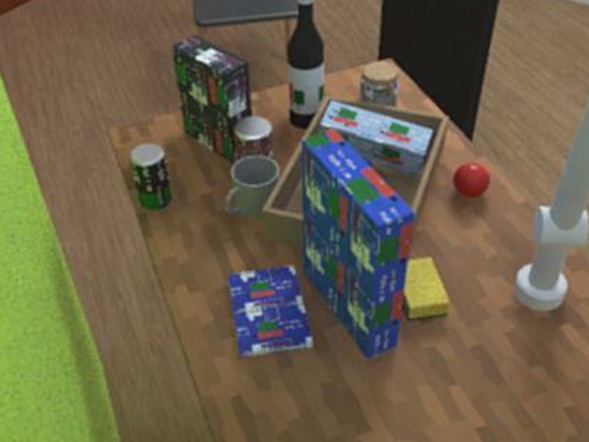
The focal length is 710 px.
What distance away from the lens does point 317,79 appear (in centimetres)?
149.8

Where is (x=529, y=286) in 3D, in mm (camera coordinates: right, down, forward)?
(384, 107, 1195)

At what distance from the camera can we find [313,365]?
3.704 feet

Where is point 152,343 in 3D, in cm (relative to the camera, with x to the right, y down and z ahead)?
(-44.2, 38.2, 219.4)

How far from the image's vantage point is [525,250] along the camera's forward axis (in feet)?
4.269

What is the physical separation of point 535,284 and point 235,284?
1.632ft

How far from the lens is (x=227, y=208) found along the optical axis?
4.370 feet

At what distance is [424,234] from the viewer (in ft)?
4.377

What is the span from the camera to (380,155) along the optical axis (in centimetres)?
140.8

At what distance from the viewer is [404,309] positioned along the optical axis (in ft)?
3.926

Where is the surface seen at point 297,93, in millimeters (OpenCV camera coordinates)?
(5, -270, 1518)

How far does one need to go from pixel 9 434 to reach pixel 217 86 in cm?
93.5

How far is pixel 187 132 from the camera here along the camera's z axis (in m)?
1.569

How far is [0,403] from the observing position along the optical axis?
559 mm
